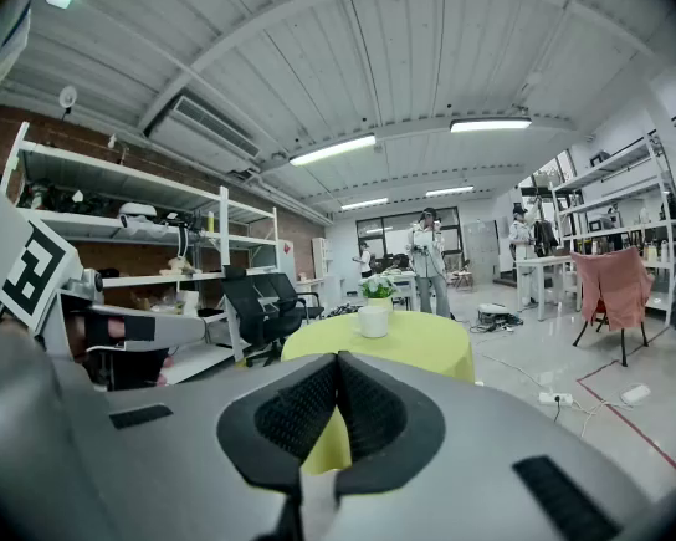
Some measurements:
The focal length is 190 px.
1. Please tell me the depth of point (x=185, y=350) as seen from the camera.
Estimated at 197 cm.
2. what is distance of the cup @ (x=373, y=319) to the camera
Roughly 62 cm.
3. How far is point (x=471, y=280) from me, looking through this camera?
Point (x=471, y=280) sits about 506 cm away.
4. How far off is point (x=293, y=314) from whoever took this picture?
Close to 239 cm.
5. Tell me if point (x=218, y=152) is beyond 150 cm from the camera.
Yep
6. closer one? point (x=194, y=118) / point (x=359, y=131)
I'd say point (x=194, y=118).
7. Less than 100 cm between the lens and point (x=312, y=154)?
Nope
